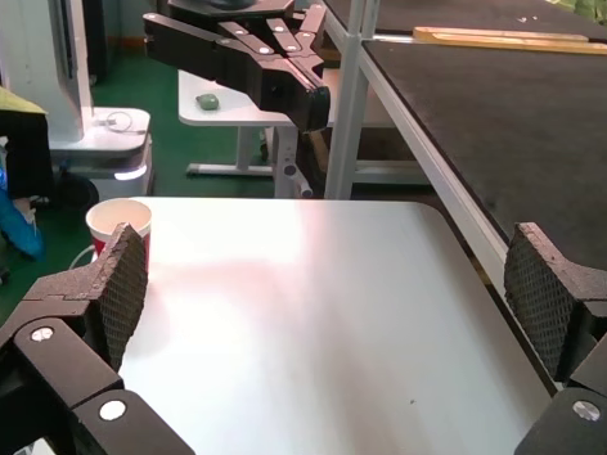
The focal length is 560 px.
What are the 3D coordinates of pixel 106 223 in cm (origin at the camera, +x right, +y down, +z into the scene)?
(-25.4, -0.6, 71.3)

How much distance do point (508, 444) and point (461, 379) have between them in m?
0.091

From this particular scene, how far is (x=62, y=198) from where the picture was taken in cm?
215.4

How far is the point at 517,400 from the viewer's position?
65.4cm

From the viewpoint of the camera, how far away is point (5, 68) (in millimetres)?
1937

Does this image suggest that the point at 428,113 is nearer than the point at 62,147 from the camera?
Yes

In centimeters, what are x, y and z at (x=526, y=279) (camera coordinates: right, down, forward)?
(5.6, 1.3, 14.2)

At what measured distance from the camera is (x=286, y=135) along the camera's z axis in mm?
1552

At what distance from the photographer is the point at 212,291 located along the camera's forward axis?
0.778 metres

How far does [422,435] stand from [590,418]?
56.7 centimetres

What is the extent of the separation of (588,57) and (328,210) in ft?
2.040

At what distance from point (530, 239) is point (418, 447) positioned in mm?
511

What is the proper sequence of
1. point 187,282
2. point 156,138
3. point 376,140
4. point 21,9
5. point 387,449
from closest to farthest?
point 387,449
point 187,282
point 376,140
point 21,9
point 156,138

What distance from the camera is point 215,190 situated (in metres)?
2.469

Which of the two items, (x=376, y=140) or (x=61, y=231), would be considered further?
(x=61, y=231)

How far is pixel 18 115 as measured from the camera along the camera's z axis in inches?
67.01

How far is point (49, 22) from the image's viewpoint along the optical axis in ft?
6.076
